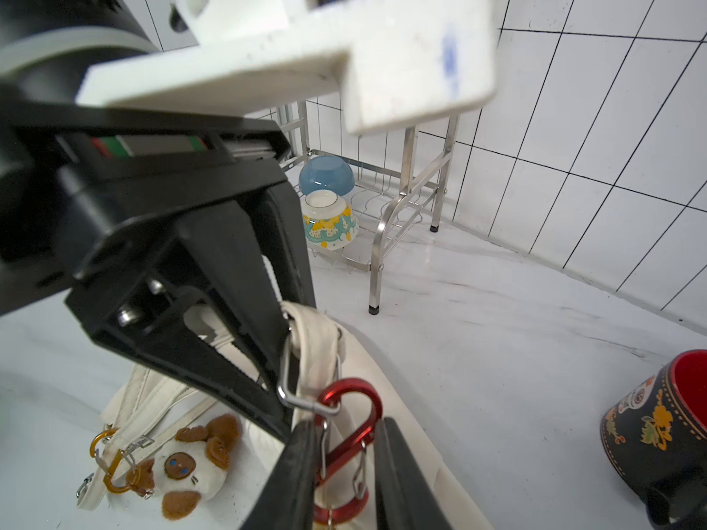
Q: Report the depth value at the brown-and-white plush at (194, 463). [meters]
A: approx. 0.273 meters
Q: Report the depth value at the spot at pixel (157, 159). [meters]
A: approx. 0.063 meters
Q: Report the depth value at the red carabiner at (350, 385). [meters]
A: approx. 0.091 meters
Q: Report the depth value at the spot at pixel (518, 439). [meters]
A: approx. 0.331 meters
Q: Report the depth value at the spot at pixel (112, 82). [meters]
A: approx. 0.058 meters
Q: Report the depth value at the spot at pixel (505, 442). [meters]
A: approx. 0.329 meters
